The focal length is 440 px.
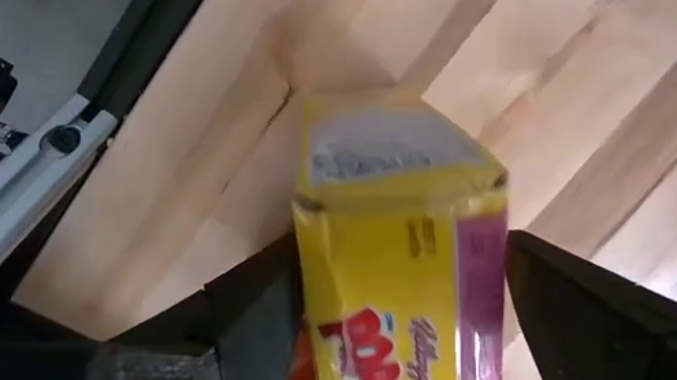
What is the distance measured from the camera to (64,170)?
186 millimetres

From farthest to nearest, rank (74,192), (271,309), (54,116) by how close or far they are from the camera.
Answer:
(74,192)
(54,116)
(271,309)

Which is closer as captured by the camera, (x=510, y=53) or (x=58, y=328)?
(x=510, y=53)

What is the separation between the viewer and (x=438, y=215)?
0.263ft

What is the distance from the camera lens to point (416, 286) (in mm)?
84

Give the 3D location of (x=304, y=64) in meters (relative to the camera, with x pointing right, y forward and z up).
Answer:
(-0.015, 0.194, 0.055)

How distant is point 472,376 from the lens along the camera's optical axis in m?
0.094

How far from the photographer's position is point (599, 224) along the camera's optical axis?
0.227 meters

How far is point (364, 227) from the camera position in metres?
0.081

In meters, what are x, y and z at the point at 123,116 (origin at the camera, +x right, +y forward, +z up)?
(-0.093, 0.199, 0.032)

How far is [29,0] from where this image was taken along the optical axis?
0.184 metres

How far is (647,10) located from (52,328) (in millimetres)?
323

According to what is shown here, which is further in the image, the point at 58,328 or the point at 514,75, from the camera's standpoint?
the point at 58,328

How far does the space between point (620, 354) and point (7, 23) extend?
0.773ft

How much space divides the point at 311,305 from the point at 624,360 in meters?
0.054

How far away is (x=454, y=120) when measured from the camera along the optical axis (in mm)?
205

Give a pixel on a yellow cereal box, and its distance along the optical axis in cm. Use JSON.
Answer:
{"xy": [400, 268], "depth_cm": 8.3}

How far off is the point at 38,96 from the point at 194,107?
0.064 m
